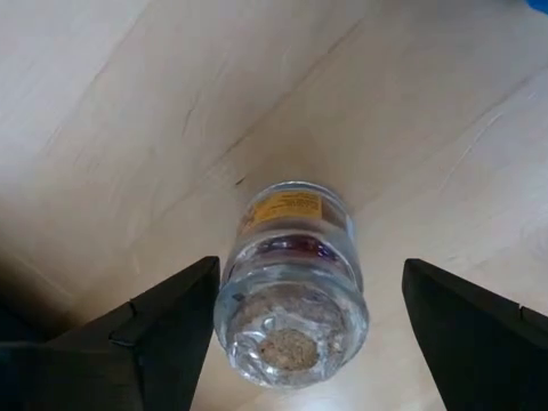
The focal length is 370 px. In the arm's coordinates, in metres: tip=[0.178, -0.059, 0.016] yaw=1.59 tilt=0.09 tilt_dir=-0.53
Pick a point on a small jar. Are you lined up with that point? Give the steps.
Small jar: at (291, 315)
Where the gripper would land: (310, 273)
Gap right in the image ≈ -0.006 m
Gap up in the image ≈ 0.005 m, ignoring height (the point only appears below the landing spot because of the viewpoint)
Image right, in the arm's axes = (cos(yaw), sin(yaw)) = (cos(1.59), sin(1.59)) = (-0.019, 1.000)
Image up, in the arm's axes = (-sin(yaw), cos(yaw)) = (-1.000, -0.019)
Move = gap right × image right + gap up × image up = -0.006 × (-0.019, 1.000) + 0.005 × (-1.000, -0.019) = (-0.005, -0.006) m
Target = tip + move = (0.178, -0.059) + (-0.005, -0.006) = (0.173, -0.065) m
Length of the move = √((-0.005)² + (-0.006)²) = 0.008 m
Lined up (within 0.02 m)? 0.008 < 0.02, so yes
